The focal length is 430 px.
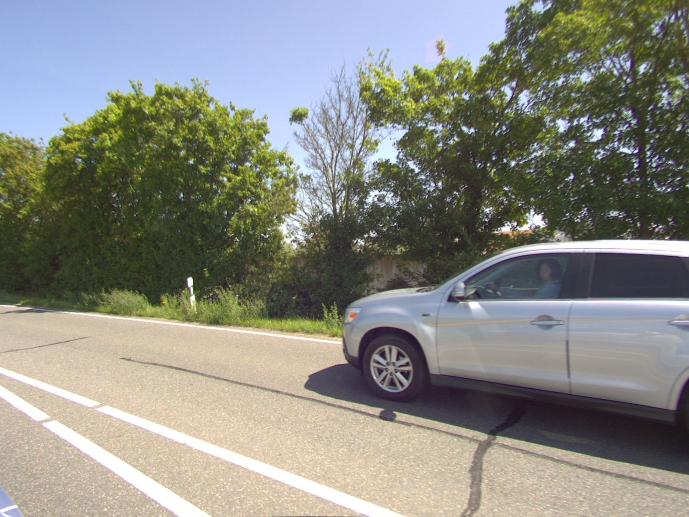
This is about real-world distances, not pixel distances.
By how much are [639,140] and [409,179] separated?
4.27 metres

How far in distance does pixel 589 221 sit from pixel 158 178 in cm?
1183

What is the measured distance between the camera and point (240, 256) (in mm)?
12774

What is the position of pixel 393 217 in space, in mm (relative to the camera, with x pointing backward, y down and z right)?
(-10121, -932, 1134)

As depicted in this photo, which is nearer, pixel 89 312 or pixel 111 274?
pixel 89 312

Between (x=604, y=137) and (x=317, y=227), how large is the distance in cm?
623

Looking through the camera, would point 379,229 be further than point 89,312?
No

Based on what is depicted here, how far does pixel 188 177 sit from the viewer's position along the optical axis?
1241 centimetres

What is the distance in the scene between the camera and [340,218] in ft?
35.3

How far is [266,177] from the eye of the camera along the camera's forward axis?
13.5m

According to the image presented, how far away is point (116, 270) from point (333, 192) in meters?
9.18

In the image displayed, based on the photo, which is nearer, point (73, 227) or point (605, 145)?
point (605, 145)

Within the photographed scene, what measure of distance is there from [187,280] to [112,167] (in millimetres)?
4388

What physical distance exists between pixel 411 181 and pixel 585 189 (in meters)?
3.54

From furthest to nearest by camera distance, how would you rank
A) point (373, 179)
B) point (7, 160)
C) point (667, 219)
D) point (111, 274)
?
point (7, 160)
point (111, 274)
point (373, 179)
point (667, 219)

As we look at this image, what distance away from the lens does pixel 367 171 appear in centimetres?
1070

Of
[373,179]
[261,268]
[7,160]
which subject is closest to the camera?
[373,179]

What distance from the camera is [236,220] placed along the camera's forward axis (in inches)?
498

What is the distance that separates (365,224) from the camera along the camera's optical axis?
1022 cm

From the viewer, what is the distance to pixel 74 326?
31.5ft

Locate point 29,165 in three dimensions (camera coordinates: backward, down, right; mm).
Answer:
(-20916, -4648, -16122)

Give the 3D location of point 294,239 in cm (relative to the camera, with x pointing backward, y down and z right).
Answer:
(-1146, -50, -134)

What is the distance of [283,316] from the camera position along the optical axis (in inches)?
418
